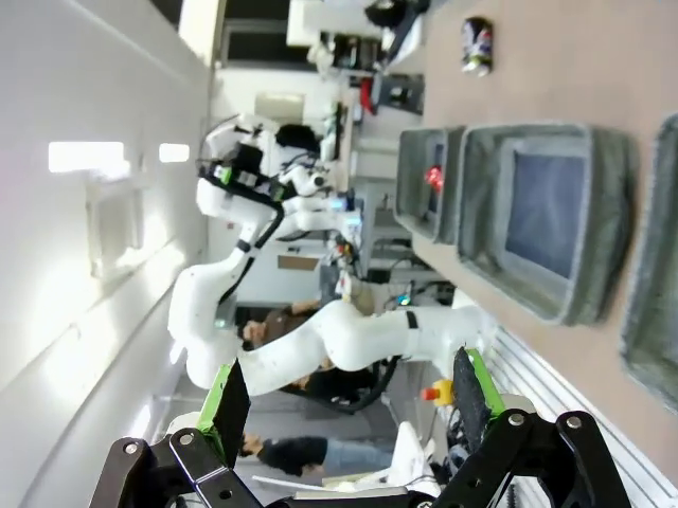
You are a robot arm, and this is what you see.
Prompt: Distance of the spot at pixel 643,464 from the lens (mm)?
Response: Somewhere near 381 mm.

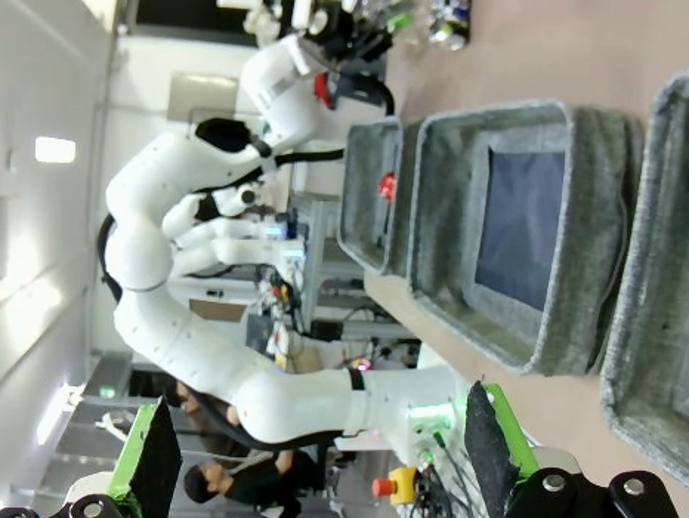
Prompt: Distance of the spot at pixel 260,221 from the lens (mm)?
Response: Somewhere near 2535 mm.

